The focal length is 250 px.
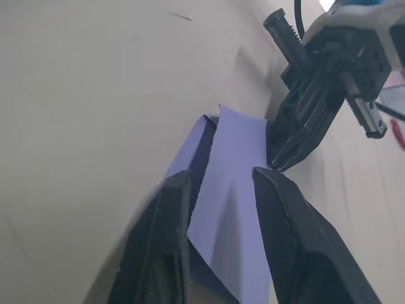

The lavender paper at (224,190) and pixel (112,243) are 54 millimetres apart.
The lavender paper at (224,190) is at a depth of 116 millimetres.
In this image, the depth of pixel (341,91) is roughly 167 millimetres.
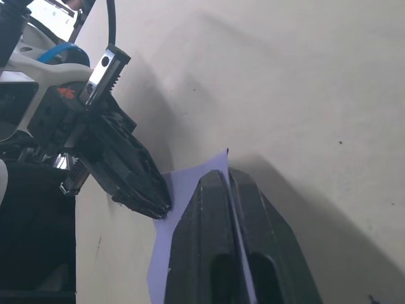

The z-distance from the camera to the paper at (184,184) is 138 millimetres.
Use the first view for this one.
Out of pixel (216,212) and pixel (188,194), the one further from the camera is pixel (216,212).
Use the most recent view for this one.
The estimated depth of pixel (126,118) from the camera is 178 millimetres.
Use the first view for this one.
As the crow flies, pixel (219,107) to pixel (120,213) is 83 millimetres.
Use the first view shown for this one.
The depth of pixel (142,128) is 105 millimetres.
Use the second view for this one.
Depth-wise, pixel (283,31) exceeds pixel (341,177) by 40 millimetres.
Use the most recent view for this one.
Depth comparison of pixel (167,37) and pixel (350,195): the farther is pixel (167,37).
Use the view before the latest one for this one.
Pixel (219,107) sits 144 millimetres from the camera.
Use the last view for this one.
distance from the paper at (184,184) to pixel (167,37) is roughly 142 millimetres
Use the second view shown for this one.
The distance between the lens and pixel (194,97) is 162 millimetres.
